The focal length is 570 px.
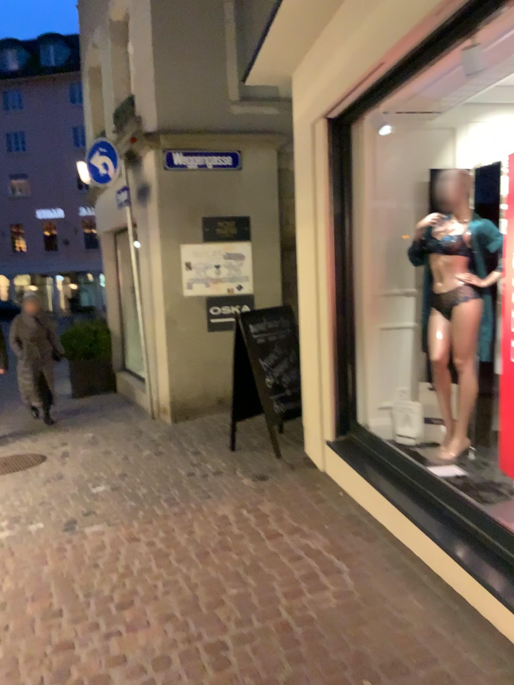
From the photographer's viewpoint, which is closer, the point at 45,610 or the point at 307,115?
the point at 45,610

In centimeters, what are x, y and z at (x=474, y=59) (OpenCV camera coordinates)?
(107, -135, 280)

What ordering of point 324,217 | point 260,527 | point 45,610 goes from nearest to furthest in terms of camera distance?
point 45,610 → point 260,527 → point 324,217

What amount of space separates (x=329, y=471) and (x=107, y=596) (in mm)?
1765

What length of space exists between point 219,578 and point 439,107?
312 centimetres

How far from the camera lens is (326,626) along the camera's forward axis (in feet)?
7.47

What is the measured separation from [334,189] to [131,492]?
103 inches

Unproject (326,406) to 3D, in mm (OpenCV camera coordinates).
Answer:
(516, 523, 4172)

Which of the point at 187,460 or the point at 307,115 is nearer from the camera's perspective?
the point at 307,115

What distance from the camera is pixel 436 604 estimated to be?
2357mm

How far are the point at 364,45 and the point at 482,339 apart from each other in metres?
1.82

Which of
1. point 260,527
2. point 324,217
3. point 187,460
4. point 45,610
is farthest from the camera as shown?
point 187,460

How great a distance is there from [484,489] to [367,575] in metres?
1.12

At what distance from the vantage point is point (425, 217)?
3.58 meters

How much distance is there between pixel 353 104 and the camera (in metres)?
3.43

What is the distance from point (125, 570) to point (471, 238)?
8.81ft

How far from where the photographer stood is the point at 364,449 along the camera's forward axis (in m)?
3.75

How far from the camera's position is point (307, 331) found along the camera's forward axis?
14.4ft

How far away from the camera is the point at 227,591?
2.63m

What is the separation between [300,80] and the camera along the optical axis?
4.15m

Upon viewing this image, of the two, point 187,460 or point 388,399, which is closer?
point 388,399

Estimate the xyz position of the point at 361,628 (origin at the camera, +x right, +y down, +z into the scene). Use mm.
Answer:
(412, 1149, 2236)

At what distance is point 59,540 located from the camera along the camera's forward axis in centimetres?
344
